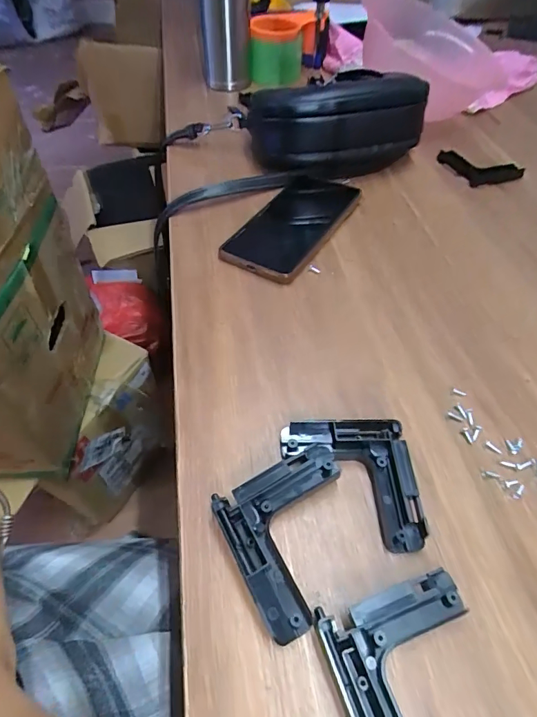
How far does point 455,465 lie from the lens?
0.258m

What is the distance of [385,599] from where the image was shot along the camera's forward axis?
0.198m

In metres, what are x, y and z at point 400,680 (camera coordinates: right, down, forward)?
(0.061, 0.149, 0.191)

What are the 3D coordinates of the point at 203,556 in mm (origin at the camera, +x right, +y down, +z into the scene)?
(-35, 107, 223)

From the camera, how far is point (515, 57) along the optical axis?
25.27 inches

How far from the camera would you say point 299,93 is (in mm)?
408

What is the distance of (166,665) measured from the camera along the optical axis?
0.981ft

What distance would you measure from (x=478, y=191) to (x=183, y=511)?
0.457 meters

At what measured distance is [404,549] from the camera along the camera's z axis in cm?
22.1

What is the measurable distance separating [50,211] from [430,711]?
0.655 meters

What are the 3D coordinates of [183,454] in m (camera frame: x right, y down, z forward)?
(-0.053, 0.060, 0.258)

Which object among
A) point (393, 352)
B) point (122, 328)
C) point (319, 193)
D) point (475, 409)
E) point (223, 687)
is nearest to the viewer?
point (223, 687)

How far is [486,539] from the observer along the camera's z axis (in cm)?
23.1

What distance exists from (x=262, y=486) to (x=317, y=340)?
13.0cm

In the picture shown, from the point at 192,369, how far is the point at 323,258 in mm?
165

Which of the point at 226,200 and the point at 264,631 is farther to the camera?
the point at 226,200

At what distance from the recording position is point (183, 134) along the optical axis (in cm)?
50.6

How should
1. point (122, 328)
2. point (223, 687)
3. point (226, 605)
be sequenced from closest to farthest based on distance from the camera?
point (223, 687)
point (226, 605)
point (122, 328)

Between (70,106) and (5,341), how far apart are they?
127.6cm

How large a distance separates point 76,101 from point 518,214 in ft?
4.656

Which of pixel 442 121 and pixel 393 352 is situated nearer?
pixel 393 352

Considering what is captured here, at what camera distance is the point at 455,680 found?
19.1cm

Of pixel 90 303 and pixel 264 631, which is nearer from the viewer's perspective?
pixel 264 631
